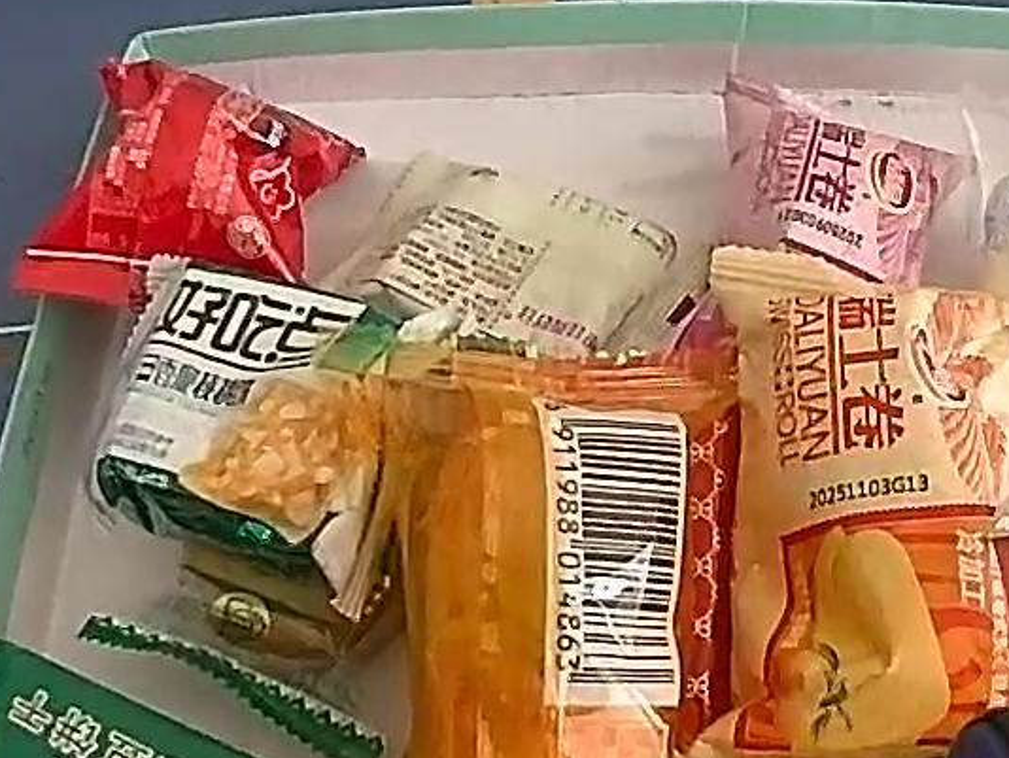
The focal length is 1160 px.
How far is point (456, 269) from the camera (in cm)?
26.4
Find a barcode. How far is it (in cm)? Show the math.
Pixel: (615, 465)
Endpoints: (612, 411), (617, 701)
Size in pixels = sqrt((617 - 612)^2 + (701 - 411)^2) = 290 px
Actual size ≈ 4.5 cm
Depth = focal length * actual size / size in pixels = 1160 * 4.5 / 290 = 18.0 cm
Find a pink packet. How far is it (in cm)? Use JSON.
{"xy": [845, 191], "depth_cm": 23.9}
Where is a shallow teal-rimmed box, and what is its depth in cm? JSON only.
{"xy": [667, 55], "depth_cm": 30.3}
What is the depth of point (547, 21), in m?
0.299
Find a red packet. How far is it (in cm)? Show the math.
Pixel: (205, 174)
Endpoints: (86, 171), (303, 266)
Size in pixels = sqrt((303 - 86)^2 + (266 - 171)^2) = 237 px
Actual size ≈ 5.4 cm
Depth = focal length * actual size / size in pixels = 1160 * 5.4 / 237 = 26.4 cm
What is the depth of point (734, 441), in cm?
20.9
